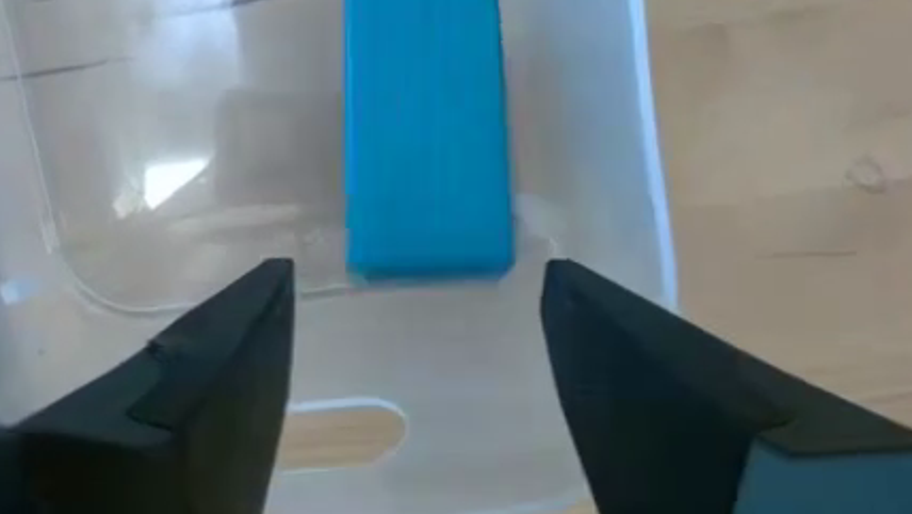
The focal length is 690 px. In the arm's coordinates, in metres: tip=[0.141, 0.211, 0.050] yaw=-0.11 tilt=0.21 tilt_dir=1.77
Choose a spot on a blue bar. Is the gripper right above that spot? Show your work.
Blue bar: at (425, 116)
Going straight down, the gripper lands at: (428, 254)
Offset right in the picture ≈ -0.001 m
Offset up in the picture ≈ 0.027 m
Picture right, in the arm's axes = (cos(yaw), sin(yaw)) = (cos(-0.11), sin(-0.11)) = (0.994, -0.110)
Picture up, in the arm's axes = (-sin(yaw), cos(yaw)) = (0.110, 0.994)
Move = offset right × picture right + offset up × picture up = -0.001 × (0.994, -0.110) + 0.027 × (0.110, 0.994) = (0.002, 0.027) m
Goal = tip + move = (0.141, 0.211) + (0.002, 0.027) = (0.143, 0.238) m
Length of the move = √(0.002² + 0.027²) = 0.027 m
Lined up (within 0.02 m)? 0.027 ≥ 0.02, so no
